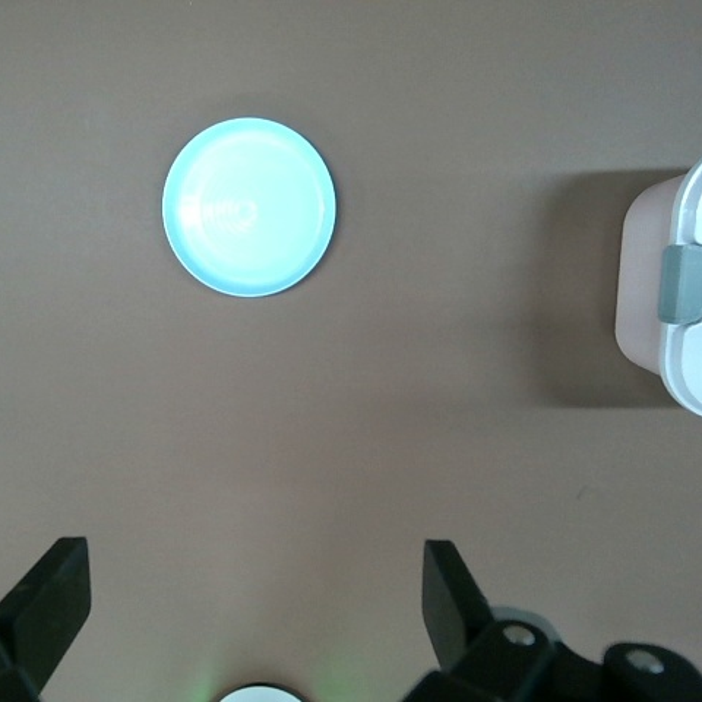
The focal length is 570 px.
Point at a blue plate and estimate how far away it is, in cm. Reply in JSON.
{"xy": [249, 193], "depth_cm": 60.9}
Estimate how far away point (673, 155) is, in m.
0.588
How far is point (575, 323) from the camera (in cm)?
62.4
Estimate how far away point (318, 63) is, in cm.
59.0
